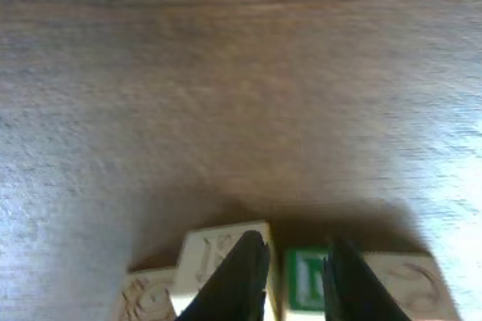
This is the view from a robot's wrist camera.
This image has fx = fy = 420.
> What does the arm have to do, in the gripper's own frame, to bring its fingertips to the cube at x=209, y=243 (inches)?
The gripper should go 1.2 inches to the left, 1.5 inches down and 1.7 inches forward.
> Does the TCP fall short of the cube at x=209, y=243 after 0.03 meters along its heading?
Yes.
